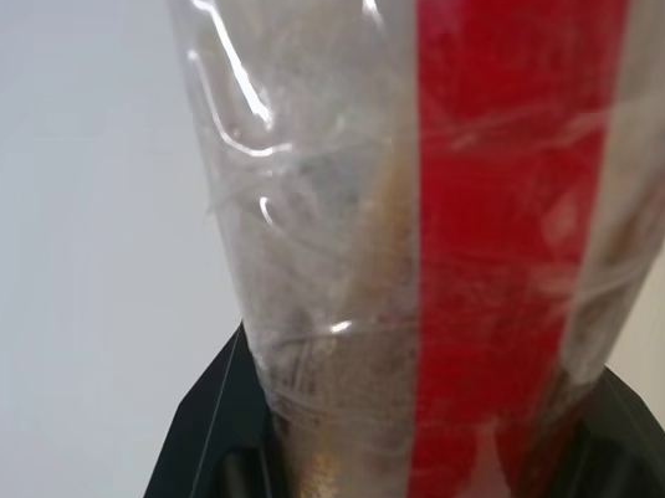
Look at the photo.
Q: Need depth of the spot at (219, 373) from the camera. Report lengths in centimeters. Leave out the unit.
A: 6.9
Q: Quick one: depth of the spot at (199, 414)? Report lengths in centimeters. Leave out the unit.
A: 6.6
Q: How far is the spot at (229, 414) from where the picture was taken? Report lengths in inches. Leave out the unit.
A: 2.5
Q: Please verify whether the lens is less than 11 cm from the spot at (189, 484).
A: yes
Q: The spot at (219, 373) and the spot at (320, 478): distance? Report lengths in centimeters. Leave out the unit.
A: 2.0
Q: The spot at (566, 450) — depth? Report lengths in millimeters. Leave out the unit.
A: 66
